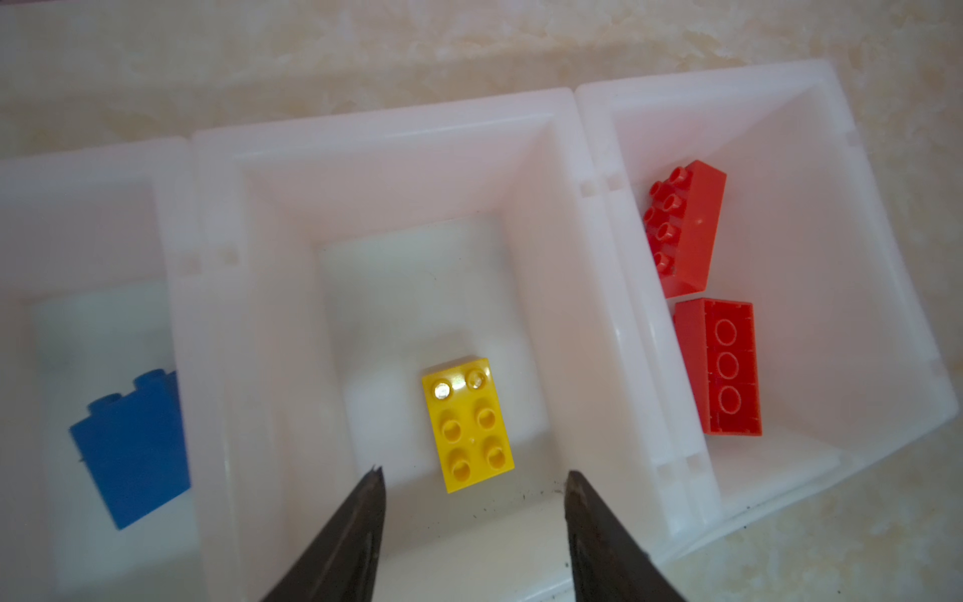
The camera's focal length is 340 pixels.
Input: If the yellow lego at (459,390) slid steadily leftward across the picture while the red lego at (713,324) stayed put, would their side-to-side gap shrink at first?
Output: No.
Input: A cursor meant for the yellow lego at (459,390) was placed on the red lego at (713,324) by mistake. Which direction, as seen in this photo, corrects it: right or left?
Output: Left.
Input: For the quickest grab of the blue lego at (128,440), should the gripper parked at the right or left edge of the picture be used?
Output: Left.
